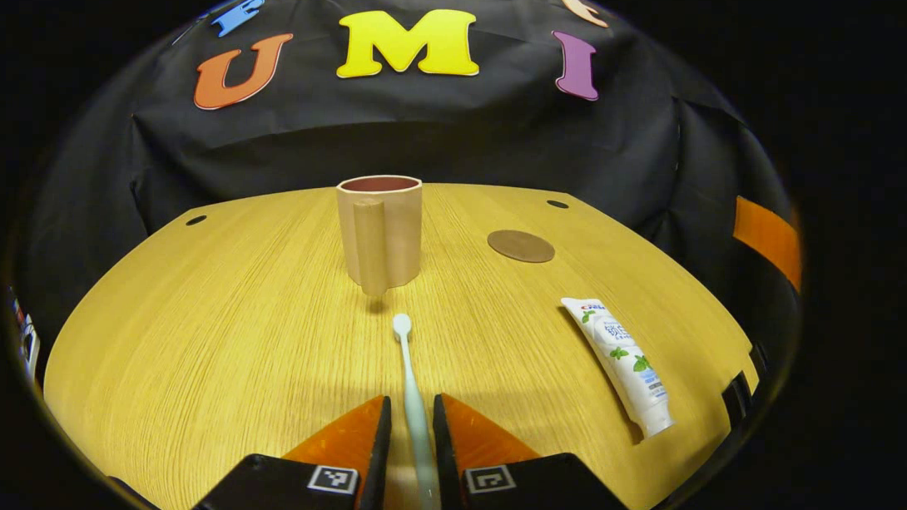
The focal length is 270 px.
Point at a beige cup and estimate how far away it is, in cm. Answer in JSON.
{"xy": [379, 200], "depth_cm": 17.1}
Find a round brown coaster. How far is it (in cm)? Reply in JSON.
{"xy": [516, 244], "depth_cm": 32.8}
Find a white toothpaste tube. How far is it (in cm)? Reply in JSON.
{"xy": [635, 379], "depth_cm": 12.8}
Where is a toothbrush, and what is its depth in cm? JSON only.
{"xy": [402, 321], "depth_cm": 20.1}
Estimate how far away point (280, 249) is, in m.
0.311
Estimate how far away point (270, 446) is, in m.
0.119
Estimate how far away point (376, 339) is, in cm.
19.7
